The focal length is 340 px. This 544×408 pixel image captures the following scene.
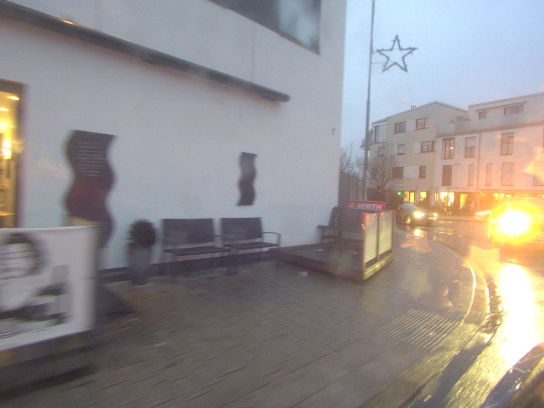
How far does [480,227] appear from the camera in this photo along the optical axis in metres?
18.9

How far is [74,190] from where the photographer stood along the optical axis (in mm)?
4452

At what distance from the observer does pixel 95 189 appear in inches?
182

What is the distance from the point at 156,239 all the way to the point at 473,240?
12.1 meters

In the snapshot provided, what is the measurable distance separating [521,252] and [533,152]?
33.1m

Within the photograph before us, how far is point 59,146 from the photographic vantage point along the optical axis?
4304 mm

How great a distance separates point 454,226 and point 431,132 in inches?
1131

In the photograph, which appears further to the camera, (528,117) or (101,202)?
(528,117)

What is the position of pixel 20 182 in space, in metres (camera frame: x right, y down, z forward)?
(-3.17, -0.26, 4.06)

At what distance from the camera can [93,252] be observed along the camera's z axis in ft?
15.3

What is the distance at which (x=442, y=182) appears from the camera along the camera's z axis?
4375cm

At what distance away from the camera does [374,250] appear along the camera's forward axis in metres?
6.30

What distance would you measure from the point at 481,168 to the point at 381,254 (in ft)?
131

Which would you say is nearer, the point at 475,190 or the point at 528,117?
the point at 528,117

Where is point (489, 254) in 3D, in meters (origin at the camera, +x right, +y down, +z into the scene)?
(5.85, 1.30, 9.50)

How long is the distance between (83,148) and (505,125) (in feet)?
145

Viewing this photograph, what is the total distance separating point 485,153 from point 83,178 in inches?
1746

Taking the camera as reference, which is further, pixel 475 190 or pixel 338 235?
pixel 475 190

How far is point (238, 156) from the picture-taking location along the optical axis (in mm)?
6468

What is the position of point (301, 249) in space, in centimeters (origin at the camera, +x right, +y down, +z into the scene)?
(65, 97, 758)

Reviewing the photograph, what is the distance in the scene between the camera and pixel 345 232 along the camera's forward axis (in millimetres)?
8804

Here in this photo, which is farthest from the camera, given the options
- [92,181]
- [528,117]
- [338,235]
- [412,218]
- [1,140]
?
[528,117]

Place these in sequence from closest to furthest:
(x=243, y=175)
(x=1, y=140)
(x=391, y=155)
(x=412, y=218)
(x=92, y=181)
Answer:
(x=1, y=140) < (x=92, y=181) < (x=243, y=175) < (x=412, y=218) < (x=391, y=155)
